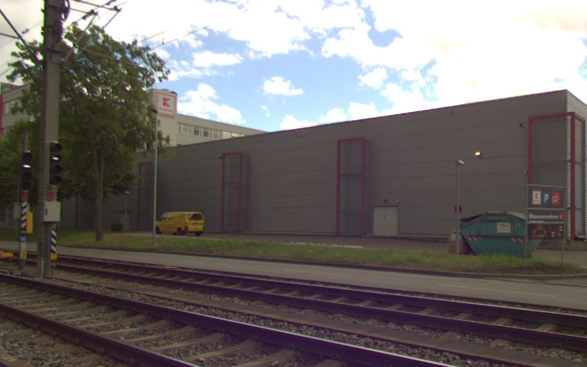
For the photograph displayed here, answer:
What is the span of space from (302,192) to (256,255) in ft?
67.3

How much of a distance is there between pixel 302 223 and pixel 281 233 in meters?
2.60

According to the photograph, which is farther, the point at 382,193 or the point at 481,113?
the point at 382,193

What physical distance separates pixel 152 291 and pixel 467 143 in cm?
2819

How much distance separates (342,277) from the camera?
15.4 m

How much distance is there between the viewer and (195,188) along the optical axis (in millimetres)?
55288

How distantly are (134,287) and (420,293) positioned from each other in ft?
20.1

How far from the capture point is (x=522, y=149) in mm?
31977

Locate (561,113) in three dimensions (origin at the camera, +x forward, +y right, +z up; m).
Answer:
(30.44, 16.32, 4.21)

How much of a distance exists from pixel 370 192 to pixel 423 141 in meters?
5.73

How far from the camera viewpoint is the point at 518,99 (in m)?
32.4

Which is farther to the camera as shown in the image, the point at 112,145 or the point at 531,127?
the point at 112,145

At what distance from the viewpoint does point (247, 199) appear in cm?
4987

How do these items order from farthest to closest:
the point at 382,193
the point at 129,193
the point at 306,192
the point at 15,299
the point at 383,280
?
the point at 129,193, the point at 306,192, the point at 382,193, the point at 383,280, the point at 15,299

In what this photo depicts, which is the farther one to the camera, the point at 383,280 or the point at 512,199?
the point at 512,199

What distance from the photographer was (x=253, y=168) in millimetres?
49430

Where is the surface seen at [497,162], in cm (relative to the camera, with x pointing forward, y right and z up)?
(3301, 1338, 136)

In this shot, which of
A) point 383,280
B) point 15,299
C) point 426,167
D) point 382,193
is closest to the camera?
point 15,299

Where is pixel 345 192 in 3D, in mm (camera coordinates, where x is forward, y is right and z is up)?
(41201, 4213, -709)

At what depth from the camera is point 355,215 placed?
40758 millimetres

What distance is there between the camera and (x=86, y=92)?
39492 mm

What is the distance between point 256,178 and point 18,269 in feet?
111

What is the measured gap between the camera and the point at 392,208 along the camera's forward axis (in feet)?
126
